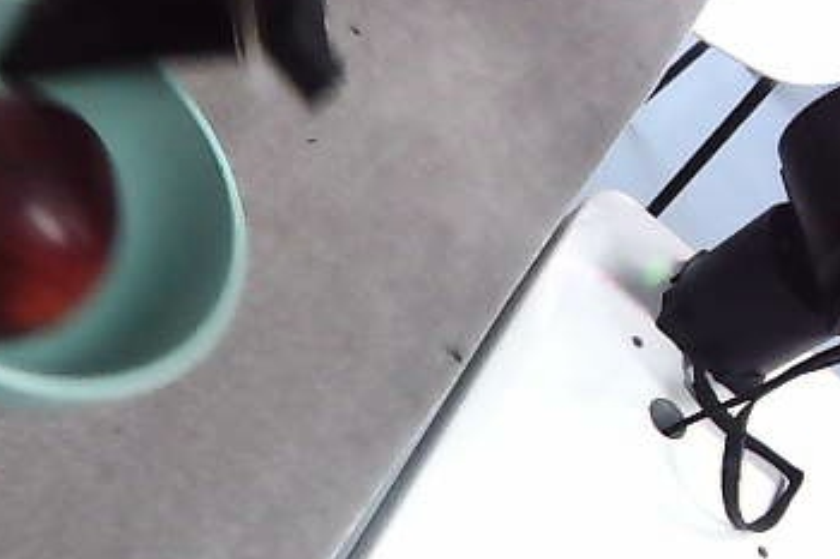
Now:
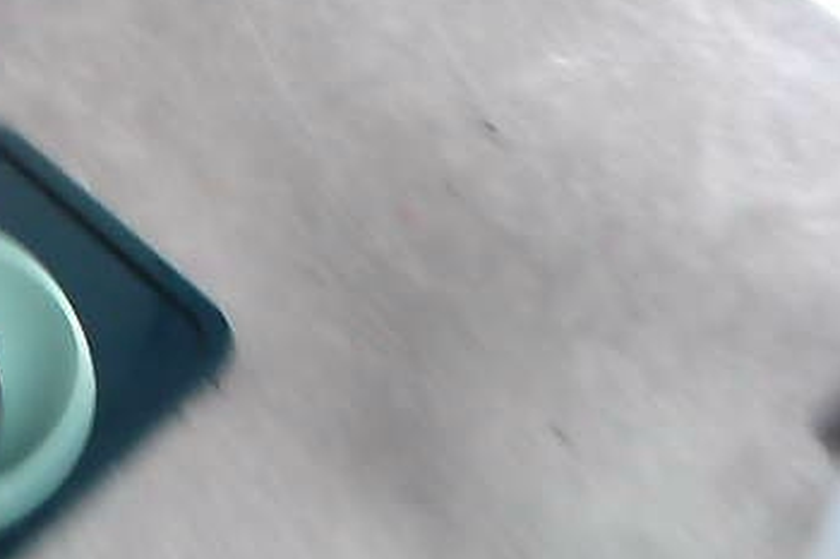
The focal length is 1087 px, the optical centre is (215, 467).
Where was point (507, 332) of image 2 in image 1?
out of view
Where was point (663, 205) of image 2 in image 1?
out of view
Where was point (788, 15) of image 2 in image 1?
out of view
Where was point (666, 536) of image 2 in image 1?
[448, 132]
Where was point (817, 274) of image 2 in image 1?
out of view
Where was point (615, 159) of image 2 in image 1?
out of view
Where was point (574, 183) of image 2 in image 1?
out of view
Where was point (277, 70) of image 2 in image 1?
out of view
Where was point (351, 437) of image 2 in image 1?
out of view
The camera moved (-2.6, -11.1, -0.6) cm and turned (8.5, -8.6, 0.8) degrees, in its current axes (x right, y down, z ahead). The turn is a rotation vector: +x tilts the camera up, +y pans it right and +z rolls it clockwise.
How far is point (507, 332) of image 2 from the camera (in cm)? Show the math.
Match in image 1: out of view, so can't triangulate
Depth by eye ≈ 52.9 cm
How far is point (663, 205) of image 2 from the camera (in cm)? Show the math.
Match in image 1: out of view, so can't triangulate
Depth by eye ≈ 61.4 cm
